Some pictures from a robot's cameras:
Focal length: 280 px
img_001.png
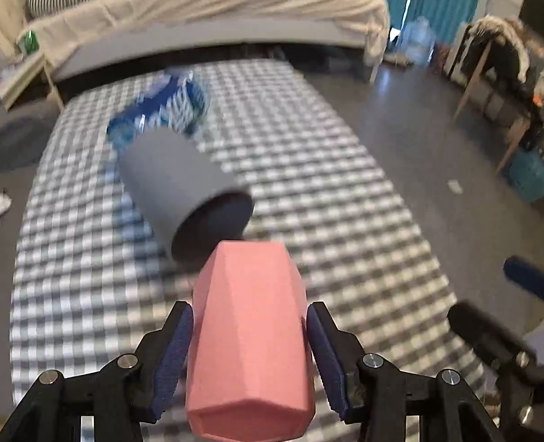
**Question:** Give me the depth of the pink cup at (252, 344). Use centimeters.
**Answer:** 9.2 cm

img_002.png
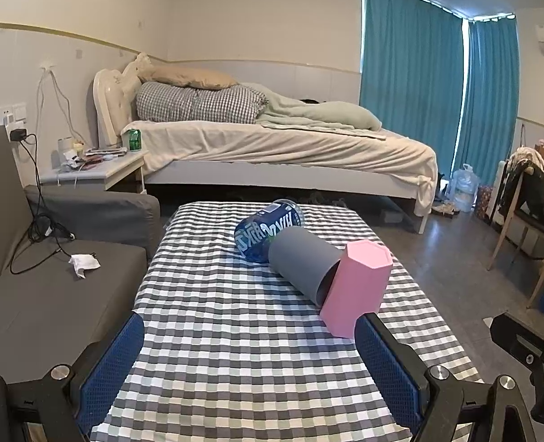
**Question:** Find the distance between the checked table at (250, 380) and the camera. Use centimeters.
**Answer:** 22.3 cm

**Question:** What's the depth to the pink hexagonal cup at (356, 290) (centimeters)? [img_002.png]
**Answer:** 25.8 cm

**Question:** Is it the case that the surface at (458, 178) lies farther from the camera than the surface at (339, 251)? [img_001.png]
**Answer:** Yes

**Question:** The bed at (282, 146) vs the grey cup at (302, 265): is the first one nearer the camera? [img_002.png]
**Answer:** No

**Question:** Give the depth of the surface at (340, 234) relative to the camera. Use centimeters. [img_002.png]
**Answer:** 51.8 cm

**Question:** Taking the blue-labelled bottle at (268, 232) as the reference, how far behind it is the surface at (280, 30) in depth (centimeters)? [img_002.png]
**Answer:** 213.1 cm

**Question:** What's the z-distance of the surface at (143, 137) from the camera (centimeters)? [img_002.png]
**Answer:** 142.4 cm

